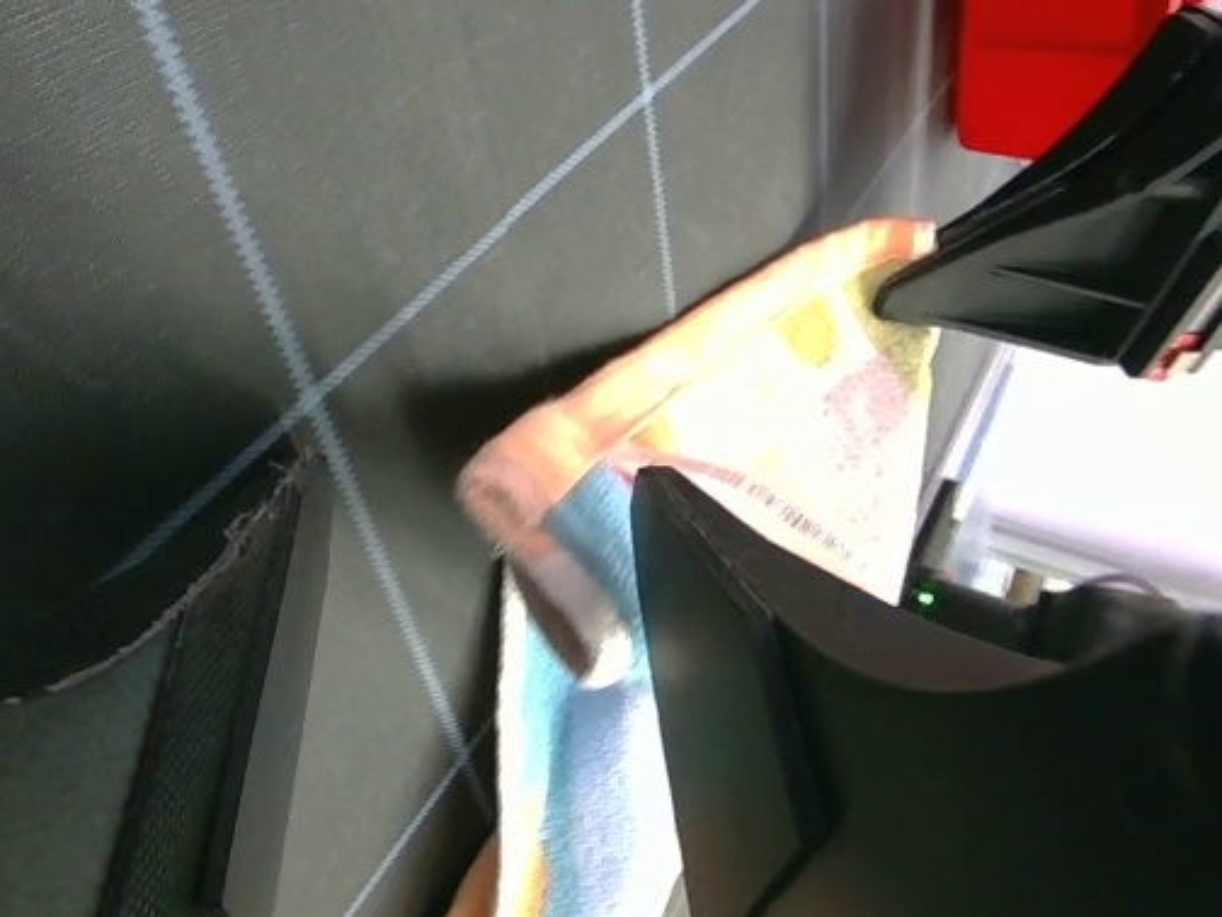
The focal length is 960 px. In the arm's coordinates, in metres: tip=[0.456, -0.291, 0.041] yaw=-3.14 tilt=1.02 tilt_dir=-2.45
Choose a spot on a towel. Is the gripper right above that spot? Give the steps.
Towel: pixel (779, 391)
Where the gripper would land: (365, 434)
Offset right in the picture ≈ 0.146 m
Offset up in the picture ≈ -0.029 m, ignoring height (the point only appears above the landing spot because of the viewpoint)
Picture right, in the arm's axes = (cos(yaw), sin(yaw)) = (cos(-3.14), sin(-3.14)) = (-1.000, -0.002)
Picture up, in the arm's axes = (-sin(yaw), cos(yaw)) = (0.002, -1.000)
Move = offset right · picture right + offset up · picture up = 0.146 · (-1.000, -0.002) + (-0.029) · (0.002, -1.000) = (-0.146, 0.029) m
New position = tip + move = (0.456, -0.291) + (-0.146, 0.029) = (0.310, -0.262) m
Distance to move = √((-0.146)² + 0.029²) = 0.149 m
Lined up (within 0.02 m)? 0.149 ≥ 0.02, so no
